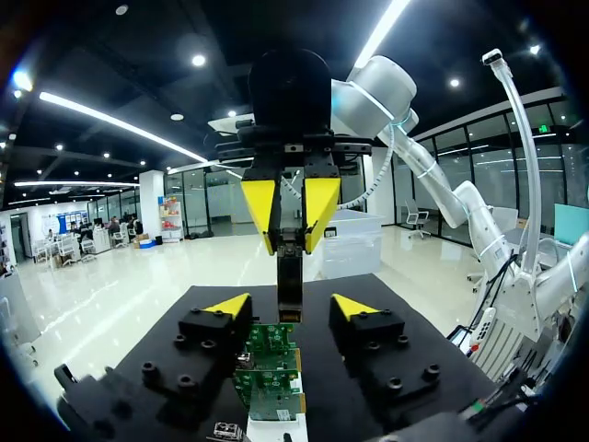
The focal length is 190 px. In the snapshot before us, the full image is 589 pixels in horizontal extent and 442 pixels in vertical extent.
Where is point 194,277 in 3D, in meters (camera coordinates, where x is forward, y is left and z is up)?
(2.589, 1.551, -0.816)

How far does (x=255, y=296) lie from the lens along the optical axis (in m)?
0.584

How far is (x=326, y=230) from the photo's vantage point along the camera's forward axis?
2338 mm

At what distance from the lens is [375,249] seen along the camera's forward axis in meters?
2.437

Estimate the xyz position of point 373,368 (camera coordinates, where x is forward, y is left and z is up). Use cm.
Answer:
(4.8, -2.6, -4.8)

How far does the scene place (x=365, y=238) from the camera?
94.72 inches

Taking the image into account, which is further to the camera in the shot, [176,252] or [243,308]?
[176,252]

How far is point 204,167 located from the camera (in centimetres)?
550.2

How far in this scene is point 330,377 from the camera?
0.820 feet

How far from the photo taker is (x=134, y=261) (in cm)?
319.0

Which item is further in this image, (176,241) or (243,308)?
(176,241)

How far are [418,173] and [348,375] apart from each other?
603mm

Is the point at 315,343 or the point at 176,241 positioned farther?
the point at 176,241

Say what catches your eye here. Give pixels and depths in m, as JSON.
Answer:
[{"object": "optical module", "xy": [290, 285], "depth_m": 0.108}]

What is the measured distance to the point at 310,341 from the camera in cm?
35.7

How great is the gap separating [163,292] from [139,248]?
3.776 meters

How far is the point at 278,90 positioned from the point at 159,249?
567.9 cm

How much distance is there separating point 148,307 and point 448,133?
6.038 meters
